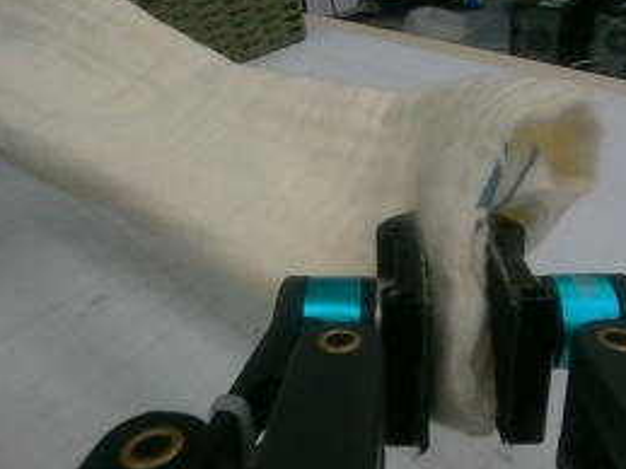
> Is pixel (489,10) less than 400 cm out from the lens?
Yes.
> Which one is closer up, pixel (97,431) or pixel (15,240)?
pixel (97,431)
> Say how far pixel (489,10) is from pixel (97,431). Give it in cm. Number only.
295.5
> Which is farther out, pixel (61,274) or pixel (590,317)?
pixel (61,274)
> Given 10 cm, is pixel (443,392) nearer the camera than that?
Yes.
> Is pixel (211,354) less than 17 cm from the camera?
No.
